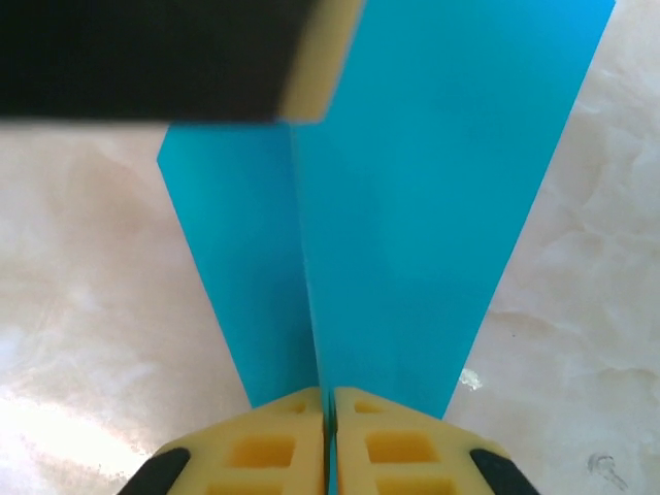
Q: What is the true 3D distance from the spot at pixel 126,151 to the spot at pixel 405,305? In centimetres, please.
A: approx. 8.3 cm
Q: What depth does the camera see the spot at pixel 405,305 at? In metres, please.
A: approx. 0.112 m
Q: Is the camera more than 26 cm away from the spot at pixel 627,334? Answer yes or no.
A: no
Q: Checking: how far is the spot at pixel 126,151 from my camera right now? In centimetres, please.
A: approx. 10.1 cm
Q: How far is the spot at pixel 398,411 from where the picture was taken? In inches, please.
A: approx. 3.0 in
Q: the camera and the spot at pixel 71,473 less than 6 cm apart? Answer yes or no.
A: no
